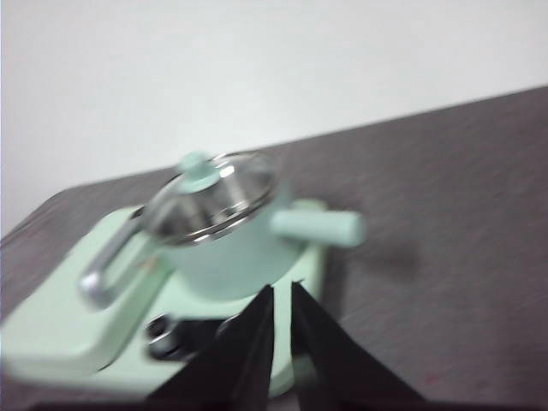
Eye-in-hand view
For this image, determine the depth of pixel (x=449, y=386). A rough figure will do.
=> 31 cm
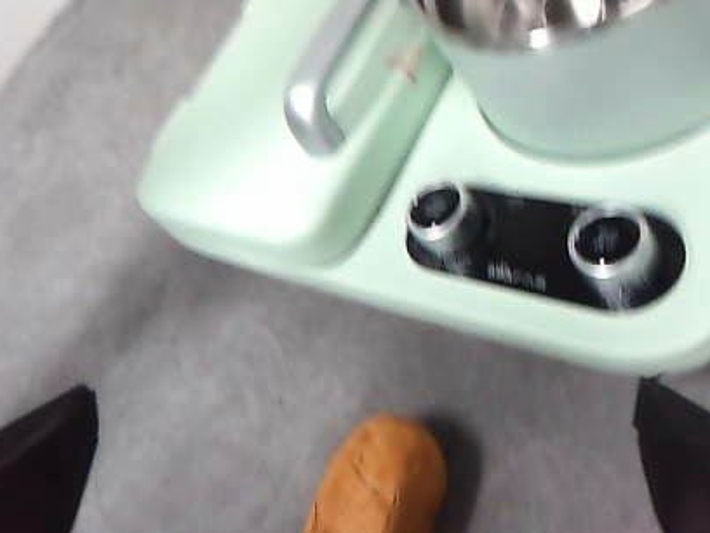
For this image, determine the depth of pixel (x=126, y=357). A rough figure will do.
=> 54 cm
